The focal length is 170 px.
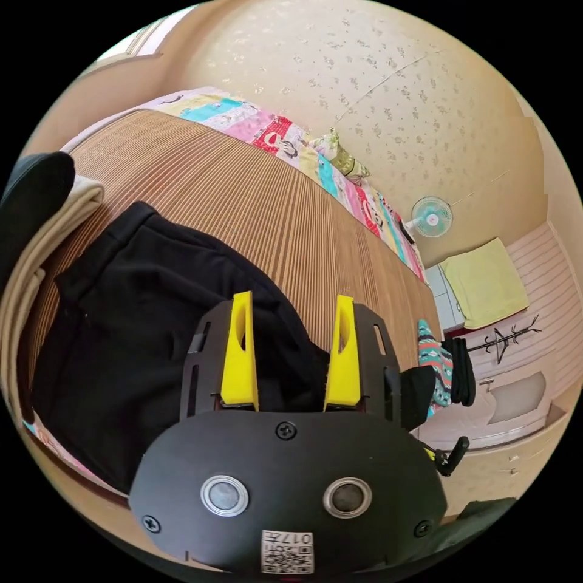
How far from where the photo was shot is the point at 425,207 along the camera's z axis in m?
1.238

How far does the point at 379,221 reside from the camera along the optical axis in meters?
1.091

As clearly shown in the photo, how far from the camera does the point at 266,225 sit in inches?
16.62

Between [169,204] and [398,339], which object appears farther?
[398,339]

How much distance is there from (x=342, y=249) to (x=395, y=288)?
0.433 meters

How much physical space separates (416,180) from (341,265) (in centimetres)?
169.2

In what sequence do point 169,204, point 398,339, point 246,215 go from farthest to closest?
point 398,339, point 246,215, point 169,204

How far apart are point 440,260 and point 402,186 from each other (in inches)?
58.59

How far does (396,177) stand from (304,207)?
4.992ft

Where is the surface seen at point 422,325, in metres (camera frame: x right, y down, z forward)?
(0.747, 0.164, 0.822)

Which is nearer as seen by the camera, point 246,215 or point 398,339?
point 246,215

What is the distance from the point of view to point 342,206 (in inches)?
30.40

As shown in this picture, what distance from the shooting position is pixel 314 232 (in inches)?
21.04

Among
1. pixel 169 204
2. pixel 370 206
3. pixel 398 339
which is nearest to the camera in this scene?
pixel 169 204

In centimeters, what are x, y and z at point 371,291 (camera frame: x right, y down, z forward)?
(31.5, -2.2, 64.8)

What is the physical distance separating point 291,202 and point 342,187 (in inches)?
26.90

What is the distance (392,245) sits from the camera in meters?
1.035

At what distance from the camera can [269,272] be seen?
1.267 ft

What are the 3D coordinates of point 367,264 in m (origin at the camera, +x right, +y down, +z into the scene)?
(0.321, -0.144, 0.701)

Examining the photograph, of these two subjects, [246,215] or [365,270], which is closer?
[246,215]

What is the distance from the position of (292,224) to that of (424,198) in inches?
64.59

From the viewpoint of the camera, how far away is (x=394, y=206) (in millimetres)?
1583

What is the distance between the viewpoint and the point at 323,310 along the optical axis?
1.468 ft
